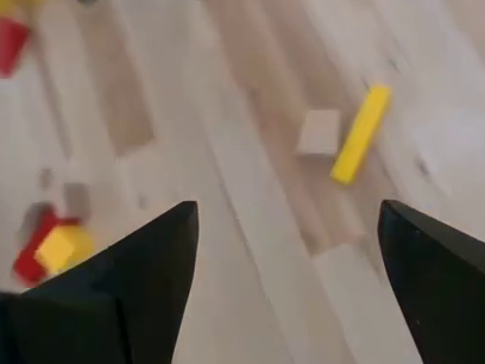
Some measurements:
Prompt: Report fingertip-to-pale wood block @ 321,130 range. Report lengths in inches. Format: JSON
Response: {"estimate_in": 8.2}

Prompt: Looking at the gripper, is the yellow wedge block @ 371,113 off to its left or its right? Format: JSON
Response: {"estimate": "right"}

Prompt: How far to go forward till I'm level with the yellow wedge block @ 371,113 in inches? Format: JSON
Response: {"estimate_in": 6.9}

